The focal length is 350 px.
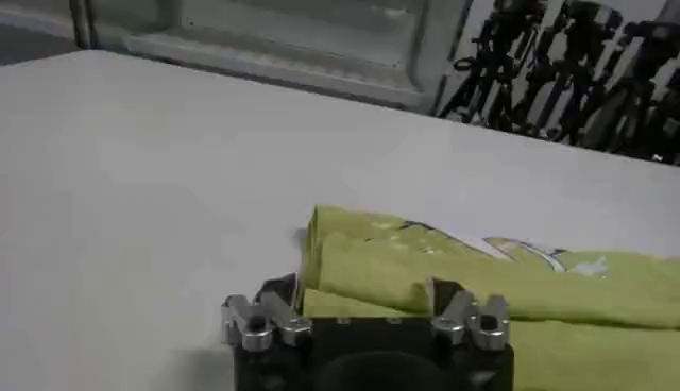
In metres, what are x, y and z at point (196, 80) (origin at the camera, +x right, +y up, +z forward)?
(-0.235, 0.194, 0.565)

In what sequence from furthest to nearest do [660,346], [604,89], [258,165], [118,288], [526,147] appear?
[604,89] > [526,147] > [258,165] > [660,346] > [118,288]

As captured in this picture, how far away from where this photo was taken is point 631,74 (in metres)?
1.240

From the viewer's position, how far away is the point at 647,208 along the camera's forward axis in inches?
18.42

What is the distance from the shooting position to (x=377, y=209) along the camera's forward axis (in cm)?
32.9

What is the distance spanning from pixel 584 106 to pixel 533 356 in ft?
5.036

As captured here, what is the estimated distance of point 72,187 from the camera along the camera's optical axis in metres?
0.268

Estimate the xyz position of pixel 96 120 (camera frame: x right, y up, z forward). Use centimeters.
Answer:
(-26.2, 8.5, 37.2)

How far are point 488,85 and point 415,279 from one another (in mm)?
1099

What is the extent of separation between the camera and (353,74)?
115.9 cm

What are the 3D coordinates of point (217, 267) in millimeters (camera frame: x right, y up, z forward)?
(-80, -44, 227)

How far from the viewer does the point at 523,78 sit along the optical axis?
1181 mm

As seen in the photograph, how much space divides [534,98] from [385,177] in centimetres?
107.3

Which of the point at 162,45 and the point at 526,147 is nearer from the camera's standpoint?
the point at 526,147

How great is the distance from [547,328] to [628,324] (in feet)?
0.241

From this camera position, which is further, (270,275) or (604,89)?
(604,89)

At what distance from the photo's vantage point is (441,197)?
378 millimetres

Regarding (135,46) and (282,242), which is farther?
(135,46)

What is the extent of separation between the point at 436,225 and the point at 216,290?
200 mm

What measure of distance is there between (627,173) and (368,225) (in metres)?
0.563

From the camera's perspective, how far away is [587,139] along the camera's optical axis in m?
1.397

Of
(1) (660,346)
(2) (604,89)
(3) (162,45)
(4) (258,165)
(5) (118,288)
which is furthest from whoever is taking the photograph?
(2) (604,89)

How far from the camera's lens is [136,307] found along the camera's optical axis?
0.191m
